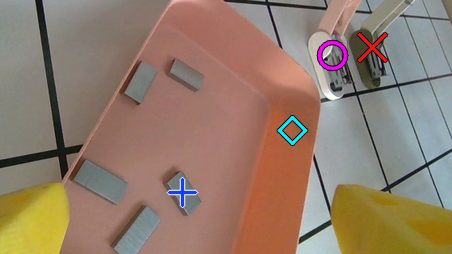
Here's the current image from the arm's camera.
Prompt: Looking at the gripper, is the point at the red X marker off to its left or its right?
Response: Right

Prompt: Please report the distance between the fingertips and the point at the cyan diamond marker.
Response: 153 mm

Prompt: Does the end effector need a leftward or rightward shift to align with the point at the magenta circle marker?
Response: Right

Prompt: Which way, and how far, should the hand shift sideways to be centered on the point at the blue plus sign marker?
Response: Left 9 mm

